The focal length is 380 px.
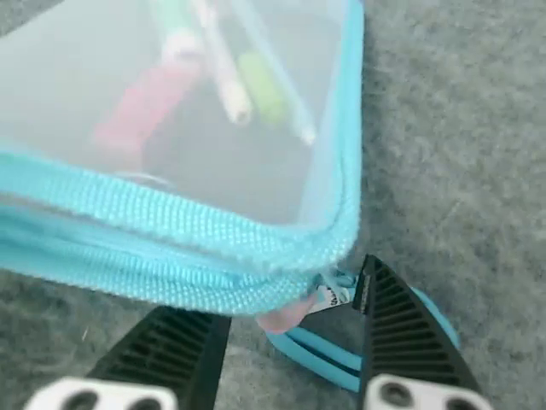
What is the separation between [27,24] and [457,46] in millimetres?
262

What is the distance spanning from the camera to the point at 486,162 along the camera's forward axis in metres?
0.20

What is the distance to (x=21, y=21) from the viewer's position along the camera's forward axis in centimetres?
23.6

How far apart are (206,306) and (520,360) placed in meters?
0.14

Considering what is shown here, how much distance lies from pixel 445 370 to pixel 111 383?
0.07 m

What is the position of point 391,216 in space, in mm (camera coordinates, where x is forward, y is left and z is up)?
(183, -53, -5)

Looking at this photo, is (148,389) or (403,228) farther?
(403,228)

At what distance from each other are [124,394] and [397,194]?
15.1cm

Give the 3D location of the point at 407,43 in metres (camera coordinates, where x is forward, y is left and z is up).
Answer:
(0.239, -0.078, 0.100)

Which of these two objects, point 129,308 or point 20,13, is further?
point 20,13

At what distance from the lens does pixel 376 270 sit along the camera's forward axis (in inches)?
4.85

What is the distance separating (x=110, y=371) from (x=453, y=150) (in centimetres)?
19.0

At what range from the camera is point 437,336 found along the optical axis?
92 mm

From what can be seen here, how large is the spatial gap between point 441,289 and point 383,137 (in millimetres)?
86

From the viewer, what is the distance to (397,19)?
0.812 ft

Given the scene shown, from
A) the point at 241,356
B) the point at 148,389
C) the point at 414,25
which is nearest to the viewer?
the point at 148,389

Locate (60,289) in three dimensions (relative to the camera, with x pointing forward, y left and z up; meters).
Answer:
(0.170, 0.097, -0.037)

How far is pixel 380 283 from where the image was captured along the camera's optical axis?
0.12 metres

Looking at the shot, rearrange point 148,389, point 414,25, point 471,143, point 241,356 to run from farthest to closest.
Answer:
point 414,25, point 471,143, point 241,356, point 148,389

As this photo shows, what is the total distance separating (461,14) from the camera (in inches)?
9.73

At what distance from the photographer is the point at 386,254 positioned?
175mm

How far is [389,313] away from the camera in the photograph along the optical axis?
0.10 m

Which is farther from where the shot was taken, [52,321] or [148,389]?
[52,321]
